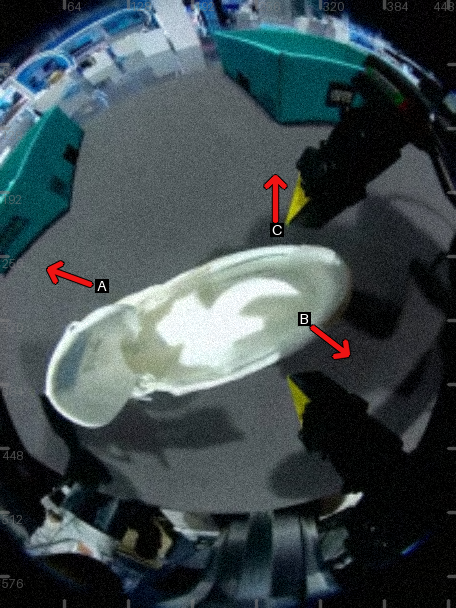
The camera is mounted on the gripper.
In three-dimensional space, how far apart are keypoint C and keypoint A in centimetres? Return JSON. {"value_cm": 40.8}
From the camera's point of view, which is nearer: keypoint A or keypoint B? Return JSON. {"value": "keypoint B"}
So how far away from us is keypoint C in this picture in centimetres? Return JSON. {"value_cm": 21.7}
